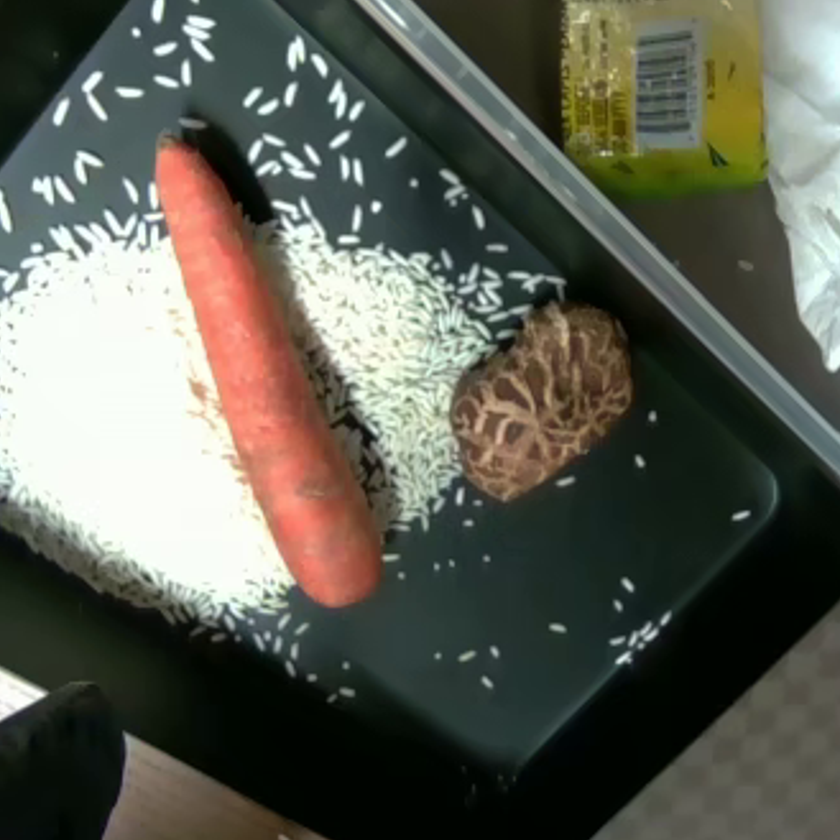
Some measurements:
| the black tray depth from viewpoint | 31 cm |
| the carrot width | 2 cm |
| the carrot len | 13 cm |
